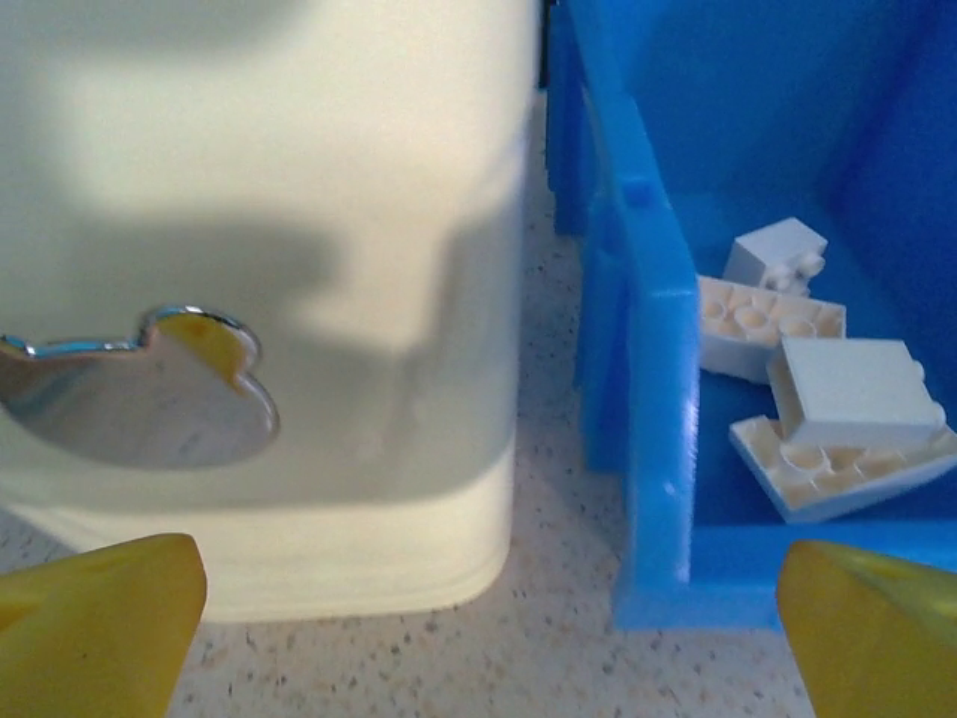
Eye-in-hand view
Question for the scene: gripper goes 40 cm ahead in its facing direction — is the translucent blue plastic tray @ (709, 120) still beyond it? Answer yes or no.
No
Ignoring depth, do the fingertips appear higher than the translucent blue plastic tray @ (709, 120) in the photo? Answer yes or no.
No
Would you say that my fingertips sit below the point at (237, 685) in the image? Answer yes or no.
No
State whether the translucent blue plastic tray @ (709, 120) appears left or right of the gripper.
Right
